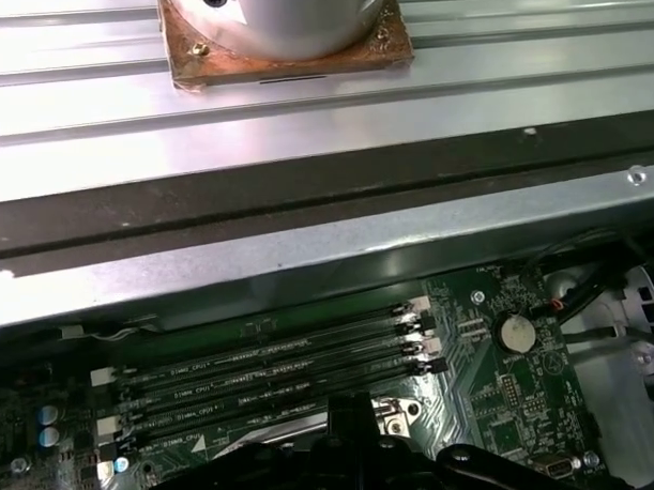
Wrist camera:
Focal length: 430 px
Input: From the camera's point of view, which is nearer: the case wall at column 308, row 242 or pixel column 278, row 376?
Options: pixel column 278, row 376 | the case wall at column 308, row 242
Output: the case wall at column 308, row 242
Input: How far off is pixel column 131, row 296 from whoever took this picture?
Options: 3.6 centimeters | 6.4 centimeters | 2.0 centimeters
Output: 6.4 centimeters
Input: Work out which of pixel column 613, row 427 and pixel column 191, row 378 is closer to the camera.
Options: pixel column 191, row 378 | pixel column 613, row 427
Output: pixel column 191, row 378
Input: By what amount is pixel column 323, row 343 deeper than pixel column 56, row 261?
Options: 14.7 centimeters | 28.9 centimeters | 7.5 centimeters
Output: 14.7 centimeters
